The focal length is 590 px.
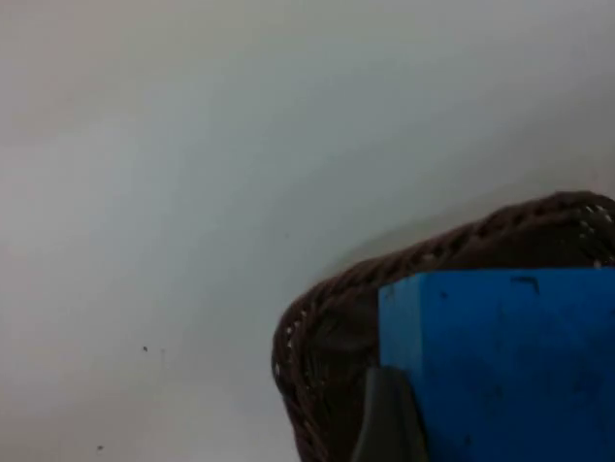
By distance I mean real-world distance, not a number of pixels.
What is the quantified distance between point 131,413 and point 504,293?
0.321m

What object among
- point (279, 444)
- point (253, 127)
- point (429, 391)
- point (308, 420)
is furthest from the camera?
point (253, 127)

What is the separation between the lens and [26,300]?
0.383m

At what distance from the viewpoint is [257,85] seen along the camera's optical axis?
0.389 m

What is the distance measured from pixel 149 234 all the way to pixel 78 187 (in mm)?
58

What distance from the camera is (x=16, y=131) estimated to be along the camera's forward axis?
0.401 m

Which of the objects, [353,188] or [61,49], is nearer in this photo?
[353,188]

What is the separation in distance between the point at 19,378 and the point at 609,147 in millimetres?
391

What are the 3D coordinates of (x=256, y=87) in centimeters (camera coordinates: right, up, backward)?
(-3.3, 9.3, -38.9)

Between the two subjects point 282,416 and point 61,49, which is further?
point 61,49

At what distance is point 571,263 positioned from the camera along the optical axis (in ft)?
1.038

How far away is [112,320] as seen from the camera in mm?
376

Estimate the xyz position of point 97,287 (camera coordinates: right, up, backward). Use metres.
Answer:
(-0.135, -0.037, -0.380)

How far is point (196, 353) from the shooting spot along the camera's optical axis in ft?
1.205

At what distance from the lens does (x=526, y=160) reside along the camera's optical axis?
1.193 feet

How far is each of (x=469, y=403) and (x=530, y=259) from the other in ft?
0.804

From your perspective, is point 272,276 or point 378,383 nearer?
point 378,383

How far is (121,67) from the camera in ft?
1.315

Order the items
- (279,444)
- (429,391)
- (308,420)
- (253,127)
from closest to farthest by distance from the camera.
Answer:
(429,391)
(308,420)
(279,444)
(253,127)

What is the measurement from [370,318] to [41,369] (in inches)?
8.39

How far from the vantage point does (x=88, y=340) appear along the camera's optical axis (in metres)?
0.375

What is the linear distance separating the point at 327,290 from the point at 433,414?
208 mm

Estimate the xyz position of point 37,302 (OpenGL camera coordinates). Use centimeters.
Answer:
(-17.4, -4.6, -38.2)
